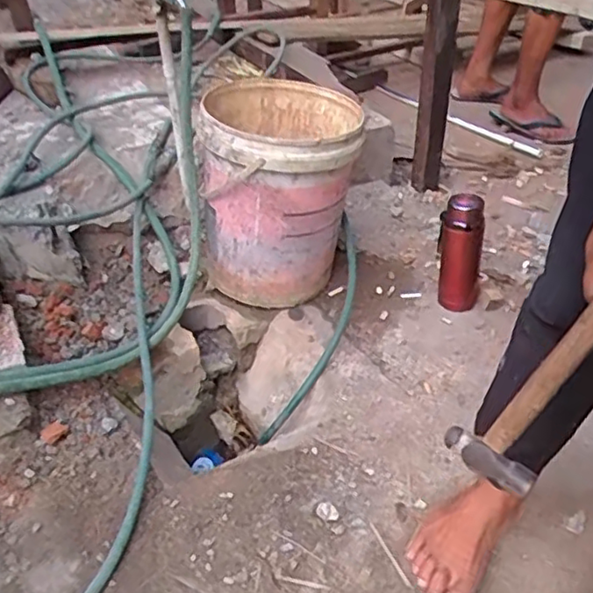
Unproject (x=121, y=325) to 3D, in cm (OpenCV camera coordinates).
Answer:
(-33.9, 5.5, 121.2)

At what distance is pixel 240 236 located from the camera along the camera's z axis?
117.5 cm

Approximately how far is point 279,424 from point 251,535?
0.26 meters

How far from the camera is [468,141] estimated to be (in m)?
1.93

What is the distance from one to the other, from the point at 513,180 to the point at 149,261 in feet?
3.35

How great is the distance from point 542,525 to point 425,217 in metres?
0.86

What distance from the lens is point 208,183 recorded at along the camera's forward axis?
3.853ft

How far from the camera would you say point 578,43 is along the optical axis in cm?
251.4

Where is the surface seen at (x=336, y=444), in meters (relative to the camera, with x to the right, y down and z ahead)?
(0.064, 0.236, 0.999)

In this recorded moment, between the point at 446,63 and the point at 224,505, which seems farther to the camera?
the point at 446,63

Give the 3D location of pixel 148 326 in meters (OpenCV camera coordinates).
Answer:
(-0.281, 0.058, 1.190)

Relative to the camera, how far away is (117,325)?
121.5 cm

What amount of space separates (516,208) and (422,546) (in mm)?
1023

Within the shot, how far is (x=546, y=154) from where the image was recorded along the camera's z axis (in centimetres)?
183.7

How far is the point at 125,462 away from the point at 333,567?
35.1cm

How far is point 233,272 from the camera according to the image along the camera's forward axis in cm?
124.0

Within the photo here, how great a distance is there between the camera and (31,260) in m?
1.21

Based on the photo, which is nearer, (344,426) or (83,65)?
(344,426)

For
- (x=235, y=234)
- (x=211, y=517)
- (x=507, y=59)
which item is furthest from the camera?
(x=507, y=59)

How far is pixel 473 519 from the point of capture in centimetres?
82.0

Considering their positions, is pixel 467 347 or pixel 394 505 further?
pixel 467 347

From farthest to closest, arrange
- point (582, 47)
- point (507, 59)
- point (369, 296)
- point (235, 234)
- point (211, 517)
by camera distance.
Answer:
1. point (582, 47)
2. point (507, 59)
3. point (369, 296)
4. point (235, 234)
5. point (211, 517)

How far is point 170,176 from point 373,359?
25.44 inches
